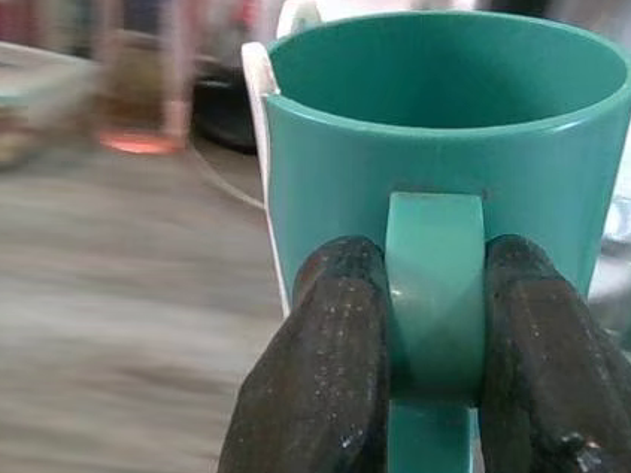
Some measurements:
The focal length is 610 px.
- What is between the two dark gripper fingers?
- The mug's handle.
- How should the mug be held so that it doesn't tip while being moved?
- Grip the handle firmly and keep it upright.
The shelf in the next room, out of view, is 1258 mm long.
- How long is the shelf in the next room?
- 1258 mm
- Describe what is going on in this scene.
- A gripper with two dark fingers is holding a teal mug by its handle. Behind it is a blurred grey-brown surface with several items on it, including something clear with a reddish-orange glow at its base.
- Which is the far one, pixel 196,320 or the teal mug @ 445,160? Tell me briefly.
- Comparing pixel 196,320 with the teal mug @ 445,160, the object at greater depth is pixel 196,320.
